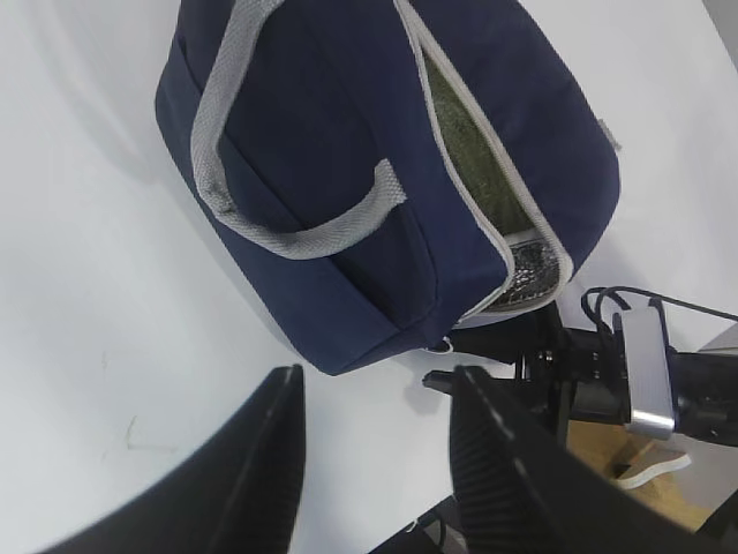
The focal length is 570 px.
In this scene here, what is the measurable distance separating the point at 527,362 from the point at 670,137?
378 mm

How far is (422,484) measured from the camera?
42.5cm

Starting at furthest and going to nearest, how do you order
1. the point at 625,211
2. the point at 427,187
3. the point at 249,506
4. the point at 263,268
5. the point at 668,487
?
the point at 668,487 → the point at 625,211 → the point at 263,268 → the point at 427,187 → the point at 249,506

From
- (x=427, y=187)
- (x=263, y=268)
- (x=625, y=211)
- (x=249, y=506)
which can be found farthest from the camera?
(x=625, y=211)

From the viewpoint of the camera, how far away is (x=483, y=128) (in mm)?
316

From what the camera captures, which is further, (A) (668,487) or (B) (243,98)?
(A) (668,487)

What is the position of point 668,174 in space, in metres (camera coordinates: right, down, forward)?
(0.314, -0.087, 0.600)

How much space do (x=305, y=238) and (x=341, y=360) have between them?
106 mm

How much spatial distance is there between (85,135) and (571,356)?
34.5 cm

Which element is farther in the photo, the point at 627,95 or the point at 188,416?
the point at 627,95

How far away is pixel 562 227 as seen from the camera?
307 mm

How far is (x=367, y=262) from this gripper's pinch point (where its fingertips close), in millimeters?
175

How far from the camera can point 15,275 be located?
0.348 m

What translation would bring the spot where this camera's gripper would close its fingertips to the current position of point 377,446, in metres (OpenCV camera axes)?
(0.004, 0.106, 0.296)

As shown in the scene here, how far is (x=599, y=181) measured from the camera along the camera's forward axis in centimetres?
30.5

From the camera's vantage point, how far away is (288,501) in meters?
0.101

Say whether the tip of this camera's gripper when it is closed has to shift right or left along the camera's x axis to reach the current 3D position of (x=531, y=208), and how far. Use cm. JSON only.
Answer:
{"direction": "right", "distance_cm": 8.5}

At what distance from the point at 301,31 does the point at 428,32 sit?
8.1 centimetres

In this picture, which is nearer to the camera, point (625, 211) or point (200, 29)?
point (200, 29)

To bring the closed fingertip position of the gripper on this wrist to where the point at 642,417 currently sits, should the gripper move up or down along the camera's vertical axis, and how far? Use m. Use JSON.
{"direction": "down", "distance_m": 0.058}

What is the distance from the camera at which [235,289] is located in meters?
0.398

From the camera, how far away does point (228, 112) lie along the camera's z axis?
0.280 meters

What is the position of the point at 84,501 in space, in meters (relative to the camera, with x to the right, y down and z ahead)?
(-0.168, 0.144, 0.339)

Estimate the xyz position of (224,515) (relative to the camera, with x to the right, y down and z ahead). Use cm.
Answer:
(-1.7, 3.0, 6.8)

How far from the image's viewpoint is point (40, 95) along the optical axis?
1.229 feet

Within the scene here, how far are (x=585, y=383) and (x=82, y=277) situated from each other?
1.046 ft

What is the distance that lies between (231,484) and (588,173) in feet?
0.911
